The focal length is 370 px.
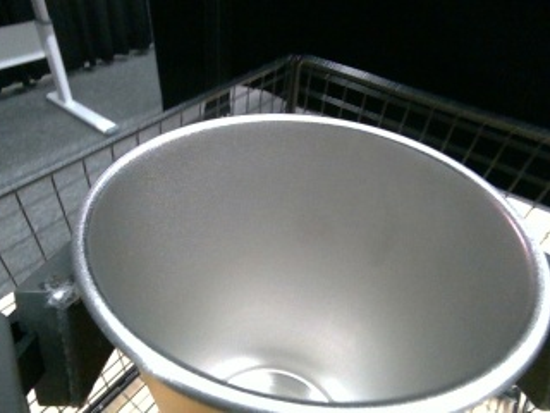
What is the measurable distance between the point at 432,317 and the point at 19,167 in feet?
5.816

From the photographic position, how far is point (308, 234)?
10.8 centimetres

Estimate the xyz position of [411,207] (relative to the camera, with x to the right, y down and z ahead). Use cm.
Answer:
(3.2, 0.0, 8.9)

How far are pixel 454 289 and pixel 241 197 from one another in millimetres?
55

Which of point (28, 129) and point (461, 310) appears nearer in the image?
point (461, 310)

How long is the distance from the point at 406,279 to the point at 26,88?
8.001ft

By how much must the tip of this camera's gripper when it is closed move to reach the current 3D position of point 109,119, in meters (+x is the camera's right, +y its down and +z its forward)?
(-0.820, -0.435, 1.677)

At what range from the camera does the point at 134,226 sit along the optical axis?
7.9 cm

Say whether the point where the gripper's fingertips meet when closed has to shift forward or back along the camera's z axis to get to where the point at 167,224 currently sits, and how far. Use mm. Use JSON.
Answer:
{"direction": "back", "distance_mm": 24}

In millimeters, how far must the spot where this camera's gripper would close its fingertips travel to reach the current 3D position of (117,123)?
1883

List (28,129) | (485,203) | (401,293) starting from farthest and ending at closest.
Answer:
1. (28,129)
2. (401,293)
3. (485,203)

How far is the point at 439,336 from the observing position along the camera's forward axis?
0.081 metres

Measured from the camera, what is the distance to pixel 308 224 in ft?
0.350

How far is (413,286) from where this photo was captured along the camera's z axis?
3.62 inches

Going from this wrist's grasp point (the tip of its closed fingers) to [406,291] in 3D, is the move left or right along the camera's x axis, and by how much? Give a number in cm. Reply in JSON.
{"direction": "right", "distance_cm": 2.9}

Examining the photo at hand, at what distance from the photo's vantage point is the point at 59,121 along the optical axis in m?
1.753

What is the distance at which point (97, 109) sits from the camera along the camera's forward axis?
185.3 cm

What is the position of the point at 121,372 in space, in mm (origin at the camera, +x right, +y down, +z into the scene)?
(-100, 108, 236)

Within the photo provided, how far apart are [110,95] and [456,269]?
2202 millimetres

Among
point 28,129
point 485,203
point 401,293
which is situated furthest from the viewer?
point 28,129

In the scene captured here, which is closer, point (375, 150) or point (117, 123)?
point (375, 150)

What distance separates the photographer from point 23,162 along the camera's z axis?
149.5 centimetres

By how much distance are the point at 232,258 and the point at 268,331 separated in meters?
0.032

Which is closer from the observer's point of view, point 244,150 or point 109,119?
point 244,150

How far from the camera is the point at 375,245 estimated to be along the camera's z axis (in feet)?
0.327

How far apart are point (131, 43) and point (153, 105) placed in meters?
0.692

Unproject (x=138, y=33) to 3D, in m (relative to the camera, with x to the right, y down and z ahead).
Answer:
(-0.869, -1.099, 2.319)
